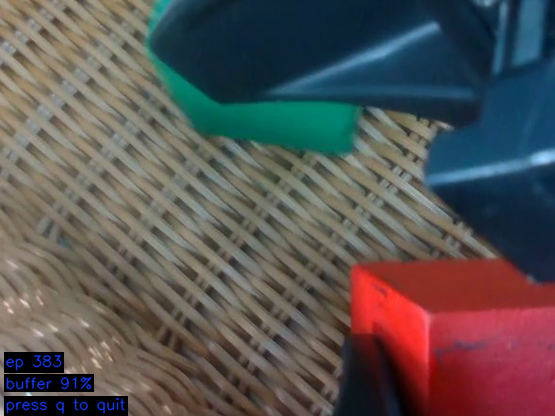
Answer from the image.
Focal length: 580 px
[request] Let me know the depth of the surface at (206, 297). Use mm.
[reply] 166 millimeters
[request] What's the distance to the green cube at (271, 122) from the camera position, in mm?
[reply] 146 millimeters
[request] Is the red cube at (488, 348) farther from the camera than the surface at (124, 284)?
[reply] nope
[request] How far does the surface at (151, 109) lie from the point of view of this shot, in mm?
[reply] 182 millimeters
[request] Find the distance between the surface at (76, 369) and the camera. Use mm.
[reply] 134 millimeters
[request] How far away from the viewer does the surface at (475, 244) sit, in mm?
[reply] 166 millimeters
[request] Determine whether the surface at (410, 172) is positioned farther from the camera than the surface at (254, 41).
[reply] yep
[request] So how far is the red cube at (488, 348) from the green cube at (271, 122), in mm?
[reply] 79 millimeters
